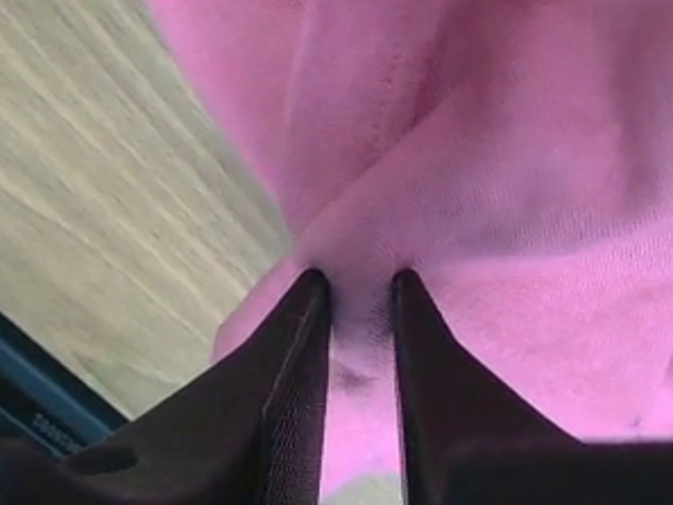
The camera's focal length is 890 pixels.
- Could you estimate how far the surface at (551, 288) is from the camera?
Options: 38.4 inches | 12.4 inches | 7.1 inches | 21.8 inches
- 7.1 inches
- Looking at this photo, would you say the surface at (350, 37) is nearer to the camera than the surface at (415, 374)?
Options: Yes | No
- No
- what is distance of the surface at (520, 306) to the camera
Options: 14.1 inches | 7.2 inches | 27.7 inches
- 7.2 inches
- What's the depth of the surface at (529, 261) in this frame?
Options: 6.7 inches | 3.4 inches
- 6.7 inches
- Which one is closer to the lens, the surface at (599, 288) or the surface at (121, 268), in this image?
Options: the surface at (121, 268) | the surface at (599, 288)
- the surface at (599, 288)
- How far does the surface at (529, 261) sit from the surface at (350, 37)?
Options: 4.2 inches | 2.2 inches
- 2.2 inches
